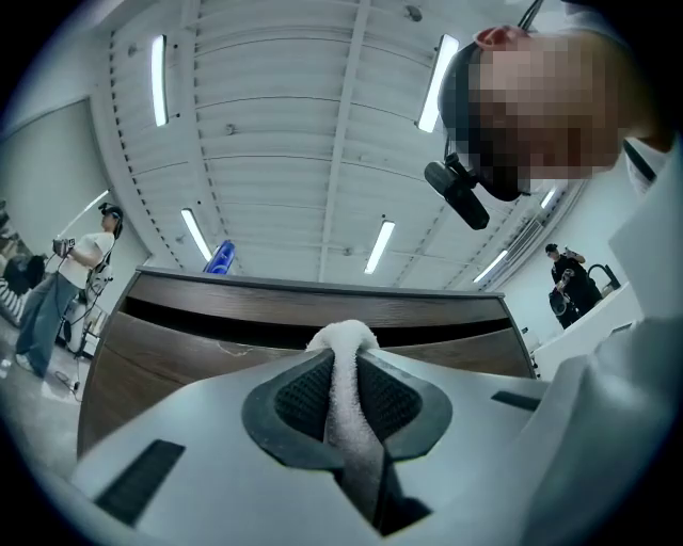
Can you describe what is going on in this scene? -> A gripper is holding a fluffy strip of material in front of a piece of furniture with a drawer slightly open. A person wearing headgear leans in close on the right, and two more people stand further back. The room has a ribbed ceiling with long strip lights.
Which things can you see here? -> I can see a gripper, a fluffy cloth-like item, a wooden drawer unit, a blue object on top of it, three people and several ceiling lights.
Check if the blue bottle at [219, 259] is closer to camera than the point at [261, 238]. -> yes
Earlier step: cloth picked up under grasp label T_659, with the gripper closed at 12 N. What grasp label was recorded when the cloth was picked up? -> T_659
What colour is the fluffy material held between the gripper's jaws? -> White
